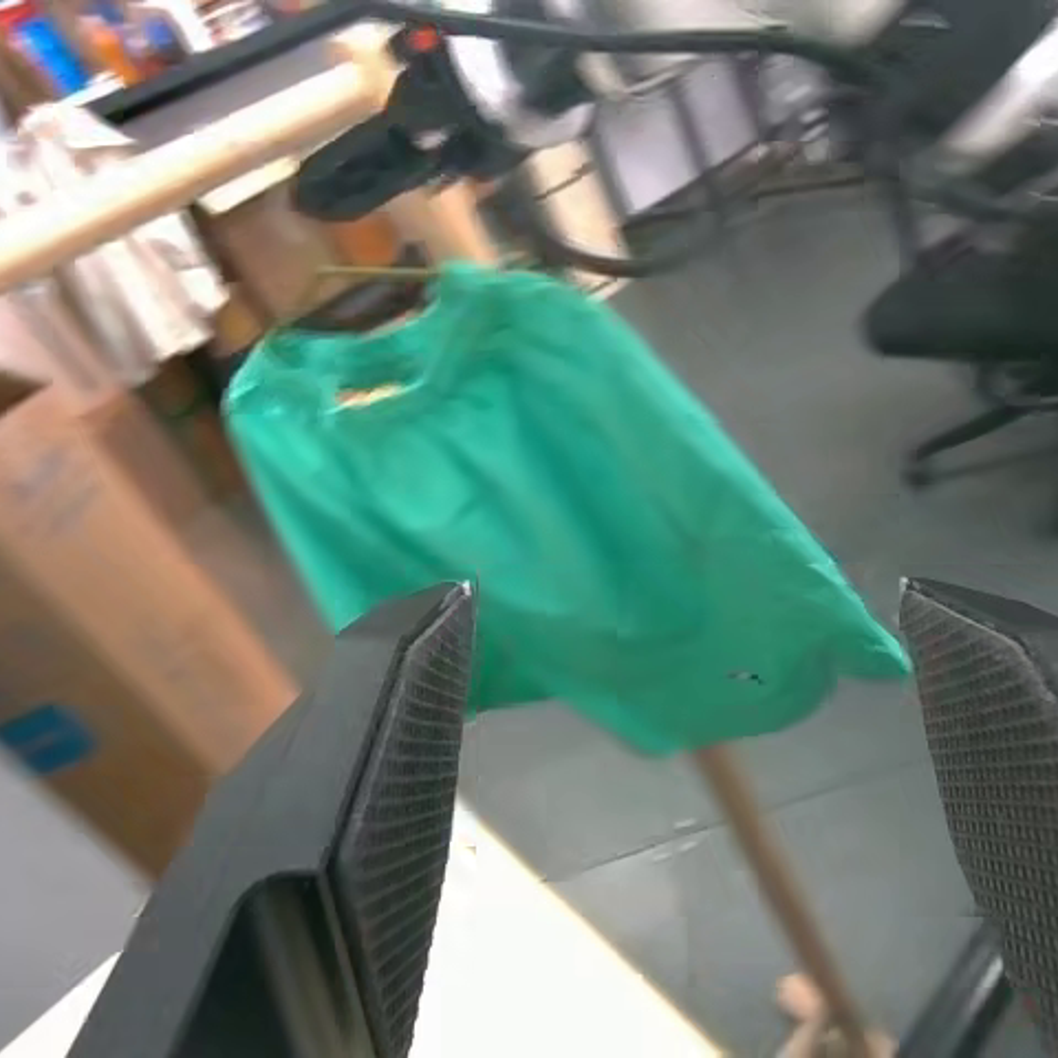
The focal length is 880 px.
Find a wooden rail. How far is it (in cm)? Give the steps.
Location: (113, 188)
Endpoints: (135, 155), (163, 215)
Size in the image = √((163 - 135)² + (215 - 155)²) = 66 px
Real size ≈ 3.6 cm
Distance = focal length × real size / size in the image = 880 × 3.6 / 66 = 48.0 cm
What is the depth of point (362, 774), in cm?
6.7
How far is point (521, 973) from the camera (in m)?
0.356
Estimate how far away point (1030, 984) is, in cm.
7.6
